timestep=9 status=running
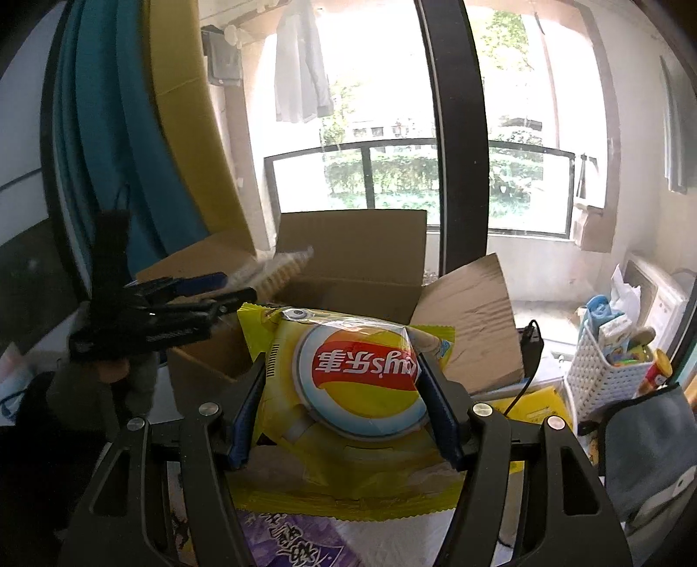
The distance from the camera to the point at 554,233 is one hundred forty-nine centimetres.
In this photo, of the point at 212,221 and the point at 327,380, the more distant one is the point at 212,221.
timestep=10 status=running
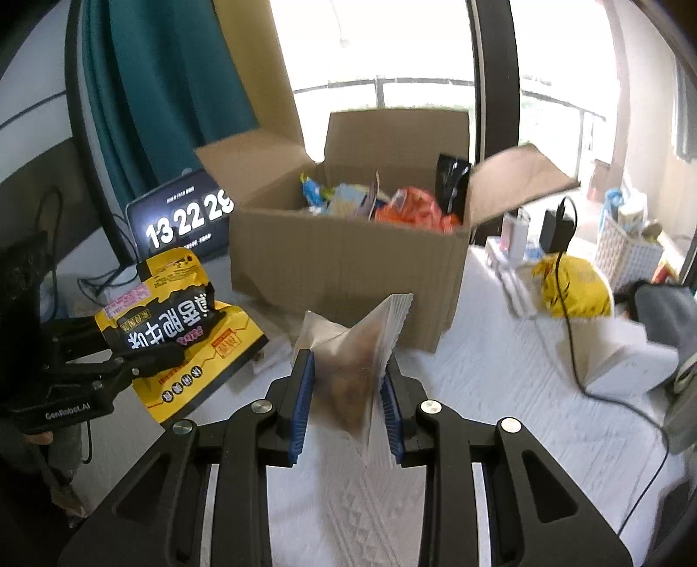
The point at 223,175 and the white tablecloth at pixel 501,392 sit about forty-one centimetres from each other.
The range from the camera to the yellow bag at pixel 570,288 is twenty-two centimetres.
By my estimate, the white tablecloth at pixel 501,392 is twenty-two centimetres from the camera.
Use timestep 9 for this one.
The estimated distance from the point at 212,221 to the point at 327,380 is forty-two centimetres.
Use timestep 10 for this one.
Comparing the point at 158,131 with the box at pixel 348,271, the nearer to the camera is the box at pixel 348,271.
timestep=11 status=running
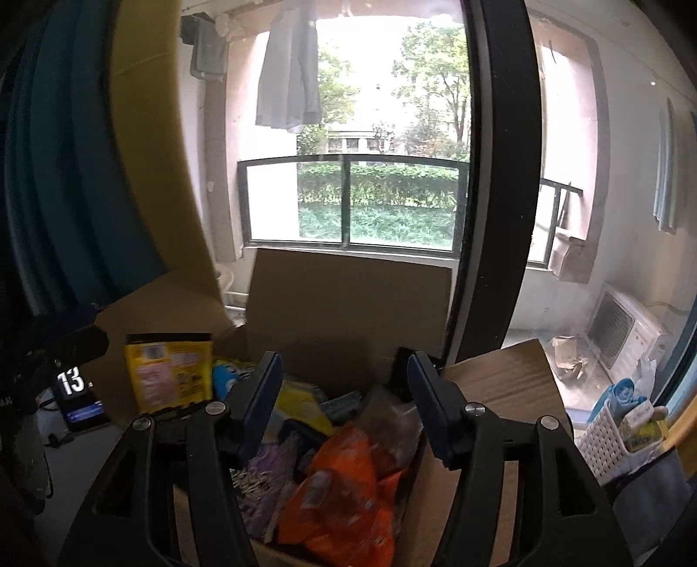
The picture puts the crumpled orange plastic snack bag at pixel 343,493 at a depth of fifteen centimetres.
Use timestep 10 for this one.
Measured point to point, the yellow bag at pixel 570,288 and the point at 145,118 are seventy-six centimetres apart.
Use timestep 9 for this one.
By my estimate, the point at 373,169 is one hundred sixty-five centimetres from the camera.
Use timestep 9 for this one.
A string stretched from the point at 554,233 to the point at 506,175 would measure fifty-seven centimetres.
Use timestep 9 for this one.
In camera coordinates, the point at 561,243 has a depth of one hundred forty centimetres.
